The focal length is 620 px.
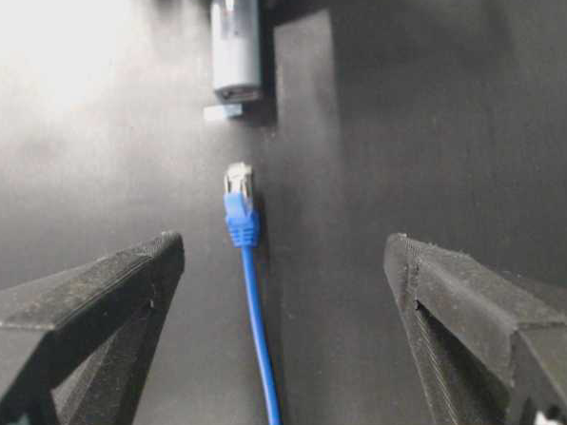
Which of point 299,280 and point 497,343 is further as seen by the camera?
point 299,280

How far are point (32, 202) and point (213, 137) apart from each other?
0.090 m

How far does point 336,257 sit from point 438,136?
72 millimetres

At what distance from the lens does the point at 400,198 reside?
0.908 ft

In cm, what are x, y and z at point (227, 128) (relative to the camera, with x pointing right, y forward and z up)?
(-2.6, 29.0, 3.9)

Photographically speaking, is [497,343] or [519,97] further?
[519,97]

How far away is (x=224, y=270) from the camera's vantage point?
10.82 inches

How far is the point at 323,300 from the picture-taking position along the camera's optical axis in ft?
0.881

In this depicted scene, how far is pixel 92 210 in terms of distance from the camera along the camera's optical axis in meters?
0.285

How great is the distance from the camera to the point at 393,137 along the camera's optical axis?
0.930 feet

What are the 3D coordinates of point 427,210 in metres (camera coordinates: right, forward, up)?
(0.064, 0.275, 0.001)

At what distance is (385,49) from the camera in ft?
0.965

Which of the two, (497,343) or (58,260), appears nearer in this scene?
(497,343)

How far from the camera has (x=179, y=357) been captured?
0.877 ft

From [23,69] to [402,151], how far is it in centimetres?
18.9

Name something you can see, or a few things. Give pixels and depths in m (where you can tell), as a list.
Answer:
- cable (256,314)
- plug (238,184): 0.269 m

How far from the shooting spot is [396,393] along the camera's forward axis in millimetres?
258

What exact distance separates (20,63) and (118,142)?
67mm
